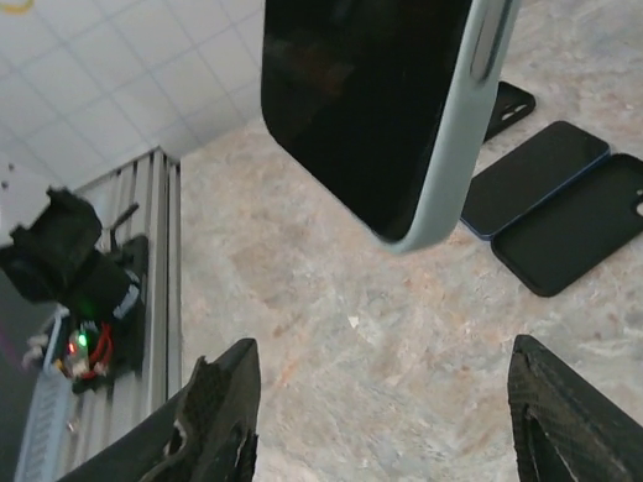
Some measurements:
If the dark phone were slid straight up to the top edge of the photo, would it still be in the left half?
=> No
To set a cup down as far from the empty black case at x=590, y=220 as possible, which side of the image should it go on, left or right?
=> Left
Measuring x from the photo's centre, increasing to the right, is the dark phone's horizontal error negative or positive?
=> Positive
